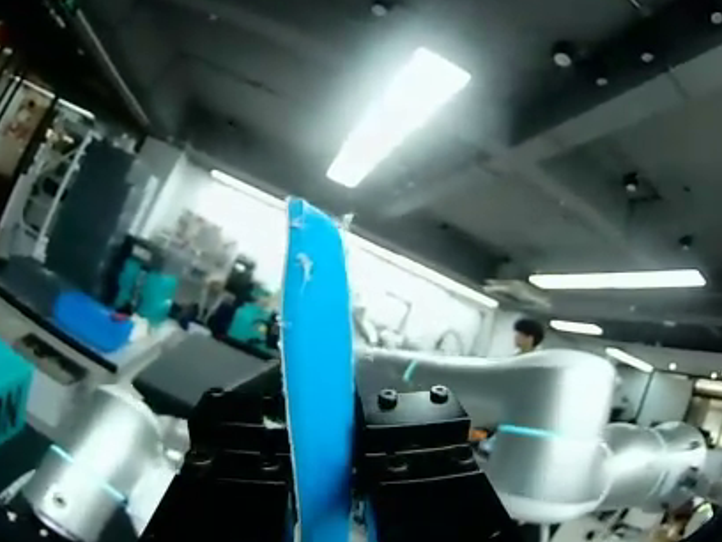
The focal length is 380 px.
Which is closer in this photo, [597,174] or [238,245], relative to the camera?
[597,174]

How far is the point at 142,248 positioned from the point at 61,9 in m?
2.951

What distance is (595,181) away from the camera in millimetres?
2693

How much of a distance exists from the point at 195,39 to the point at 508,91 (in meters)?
2.722

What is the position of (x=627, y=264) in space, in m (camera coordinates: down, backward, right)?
(0.034, -3.297, 2.876)

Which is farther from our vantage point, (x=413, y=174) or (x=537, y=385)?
(x=413, y=174)

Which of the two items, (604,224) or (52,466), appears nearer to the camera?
(52,466)

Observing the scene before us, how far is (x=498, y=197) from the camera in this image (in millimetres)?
3321

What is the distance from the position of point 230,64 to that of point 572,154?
3.130 meters

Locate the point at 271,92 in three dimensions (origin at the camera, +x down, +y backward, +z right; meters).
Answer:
(-1.678, -3.194, -0.834)

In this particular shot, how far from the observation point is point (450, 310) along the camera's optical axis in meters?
5.119

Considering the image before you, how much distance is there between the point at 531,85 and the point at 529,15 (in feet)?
1.869

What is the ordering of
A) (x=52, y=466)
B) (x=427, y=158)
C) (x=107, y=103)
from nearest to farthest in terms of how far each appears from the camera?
(x=52, y=466) < (x=427, y=158) < (x=107, y=103)

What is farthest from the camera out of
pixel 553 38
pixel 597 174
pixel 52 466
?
pixel 597 174

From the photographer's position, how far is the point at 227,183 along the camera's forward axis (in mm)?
4668

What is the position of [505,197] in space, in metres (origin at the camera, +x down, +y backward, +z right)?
(-0.650, -3.273, 1.357)

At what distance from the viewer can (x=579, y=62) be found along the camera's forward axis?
167.1 centimetres

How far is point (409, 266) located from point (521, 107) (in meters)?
2.966

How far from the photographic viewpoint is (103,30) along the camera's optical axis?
240.7cm

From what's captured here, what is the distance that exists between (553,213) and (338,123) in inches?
86.23

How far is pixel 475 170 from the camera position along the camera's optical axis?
285.8 centimetres

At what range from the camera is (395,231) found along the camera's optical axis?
15.413 ft

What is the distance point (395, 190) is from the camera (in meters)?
4.011
